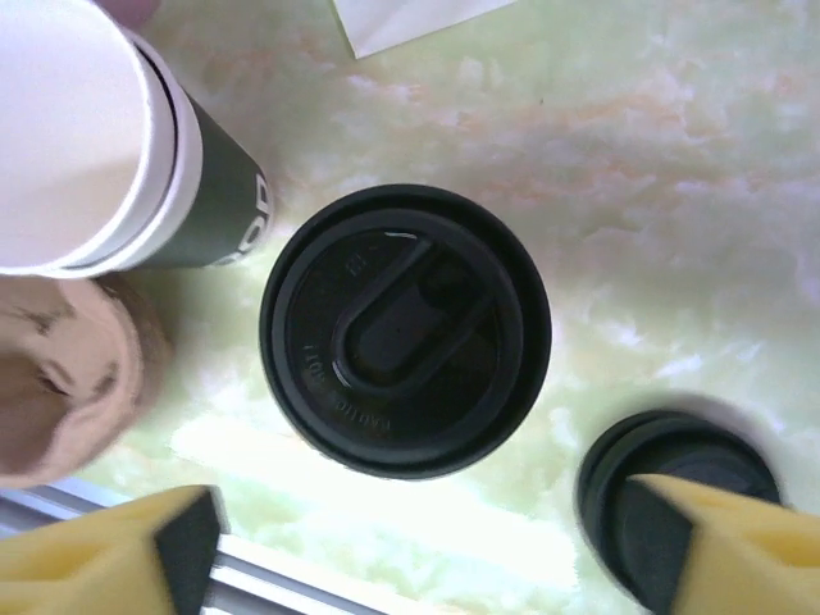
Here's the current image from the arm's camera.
the lidded cup at (x=406, y=331) alignment move from the gripper's centerline = 0.00 meters to the left and 0.01 meters up
the open cup at (x=77, y=142) from fingertips, gripper axes = 0.14 meters to the left, 0.05 meters up and 0.14 meters forward
Euclidean distance to the spare lid at (x=698, y=459) from fingertips = 0.17 meters
jaw tips to the lidded cup at (x=406, y=331) forward along the gripper's axis = 0.05 meters
